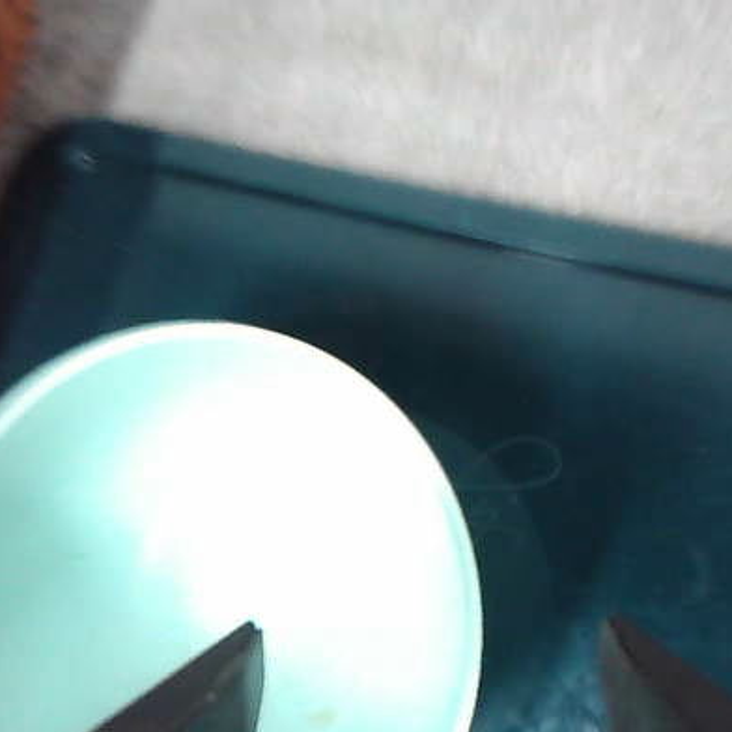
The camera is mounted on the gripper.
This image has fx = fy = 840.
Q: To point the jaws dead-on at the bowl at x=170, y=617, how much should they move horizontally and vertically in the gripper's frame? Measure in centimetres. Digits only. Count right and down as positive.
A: -6.6, 4.7
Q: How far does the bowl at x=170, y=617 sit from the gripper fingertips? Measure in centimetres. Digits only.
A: 11.5
